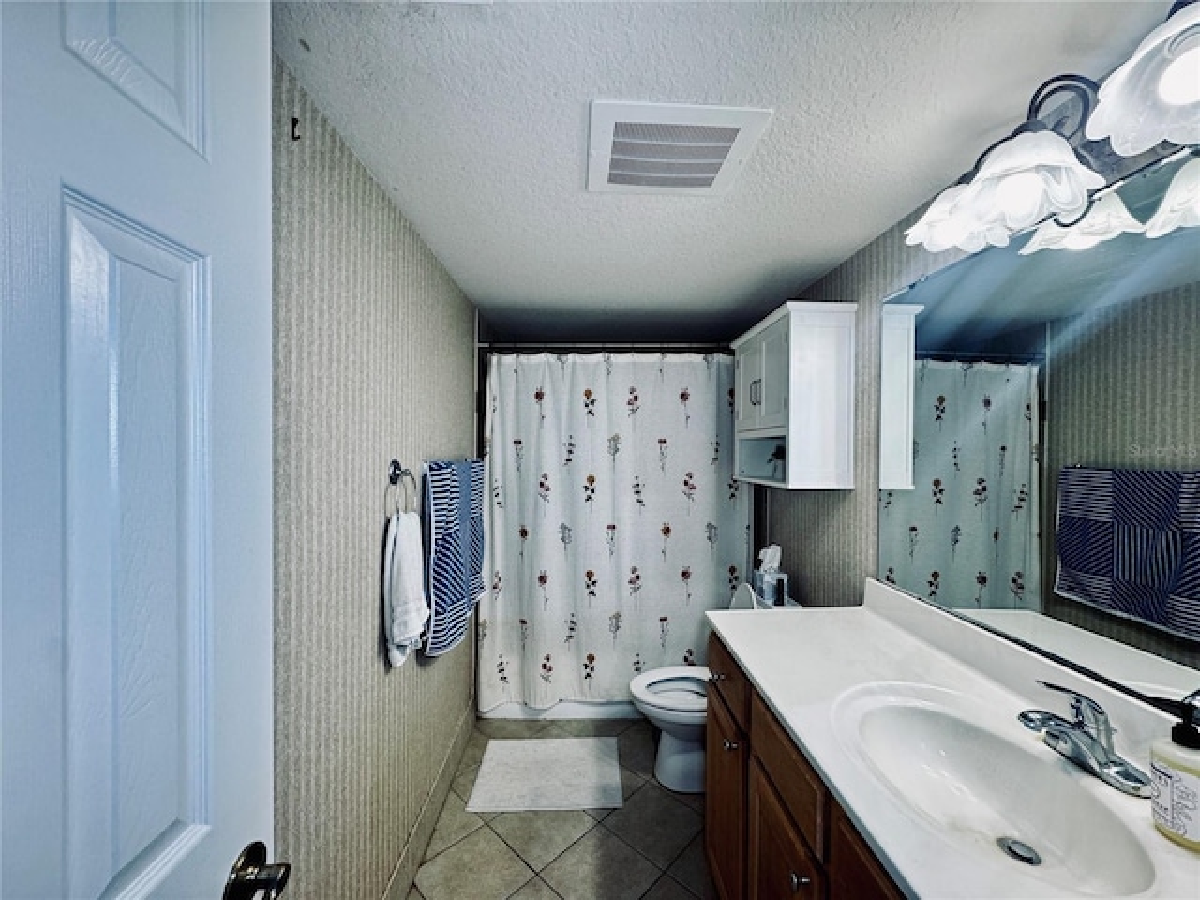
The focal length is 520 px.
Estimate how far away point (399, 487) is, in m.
1.668
